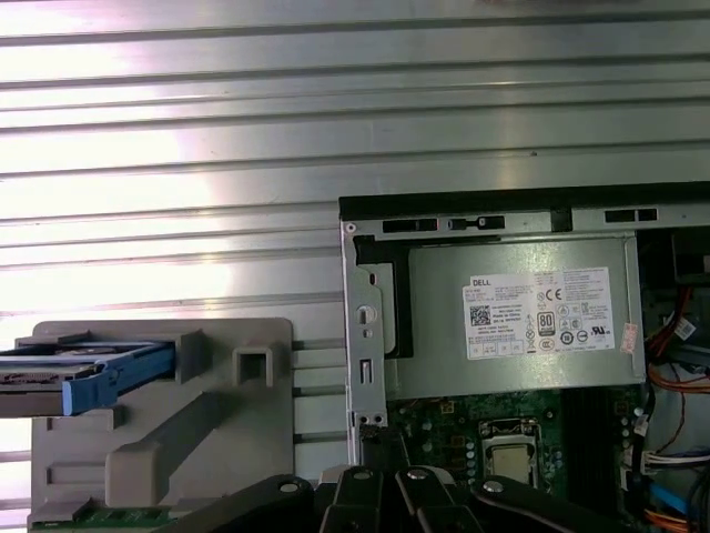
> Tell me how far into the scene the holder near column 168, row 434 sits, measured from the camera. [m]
0.263
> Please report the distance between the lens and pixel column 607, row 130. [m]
0.391
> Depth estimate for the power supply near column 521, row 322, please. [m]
0.223
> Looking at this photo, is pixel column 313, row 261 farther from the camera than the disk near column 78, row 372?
Yes
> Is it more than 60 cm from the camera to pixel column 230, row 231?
No
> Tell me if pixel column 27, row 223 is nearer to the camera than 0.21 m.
No
